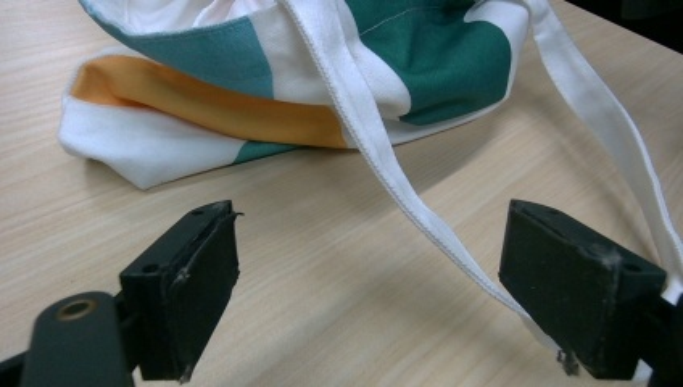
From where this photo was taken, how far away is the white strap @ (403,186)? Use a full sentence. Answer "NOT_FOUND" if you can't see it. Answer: The white strap @ (403,186) is at a depth of 0.135 m.
